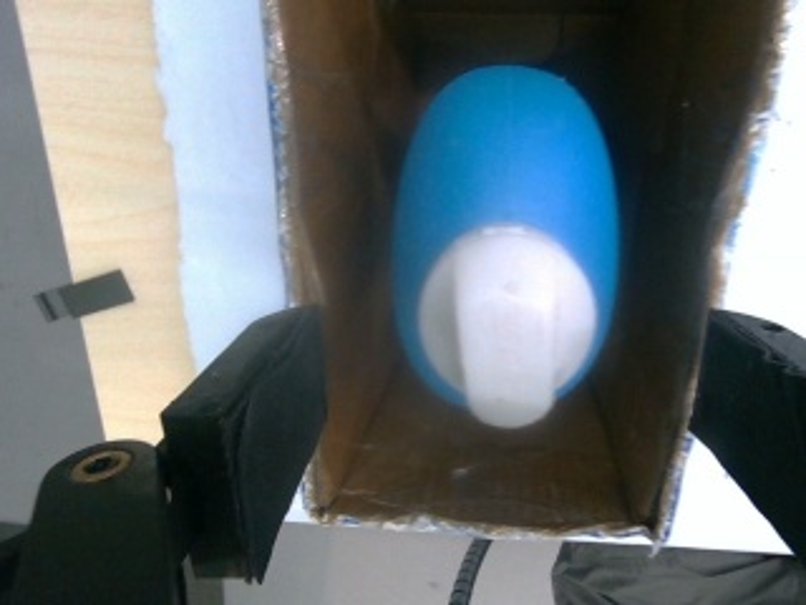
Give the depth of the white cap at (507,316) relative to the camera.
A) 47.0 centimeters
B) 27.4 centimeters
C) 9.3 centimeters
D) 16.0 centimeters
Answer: C)
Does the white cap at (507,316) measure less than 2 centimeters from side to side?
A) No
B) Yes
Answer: A)
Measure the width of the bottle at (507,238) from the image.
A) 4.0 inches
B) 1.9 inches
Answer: B)
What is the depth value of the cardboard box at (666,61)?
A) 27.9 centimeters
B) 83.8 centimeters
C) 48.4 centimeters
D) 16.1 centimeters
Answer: D)
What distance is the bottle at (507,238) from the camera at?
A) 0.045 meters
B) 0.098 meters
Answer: B)
